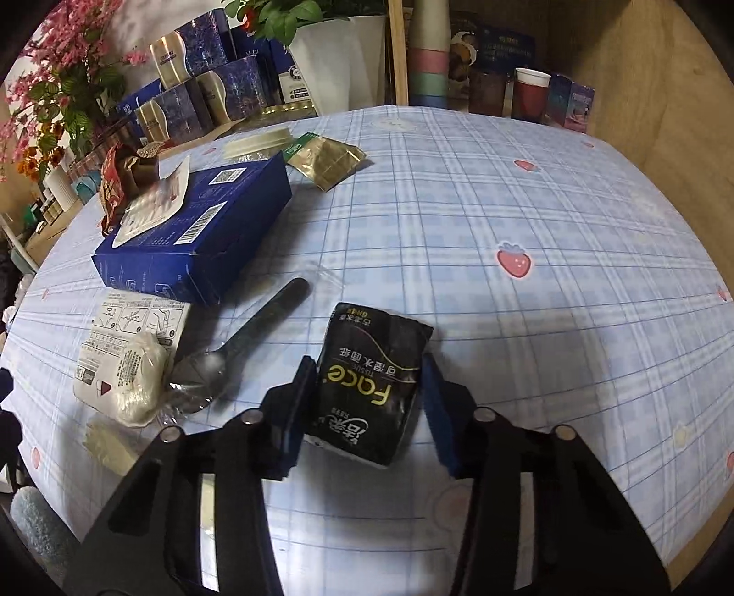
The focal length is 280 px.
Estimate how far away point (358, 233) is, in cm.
19.3
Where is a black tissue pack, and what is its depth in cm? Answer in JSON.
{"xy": [372, 381], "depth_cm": 11.3}
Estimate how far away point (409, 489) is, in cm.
9.7
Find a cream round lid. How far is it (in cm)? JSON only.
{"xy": [259, 142], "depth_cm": 26.0}
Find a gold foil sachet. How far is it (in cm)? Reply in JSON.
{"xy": [328, 158], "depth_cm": 22.9}
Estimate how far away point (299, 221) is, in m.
0.21
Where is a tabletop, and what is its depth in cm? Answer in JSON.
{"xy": [528, 193], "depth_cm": 21.4}
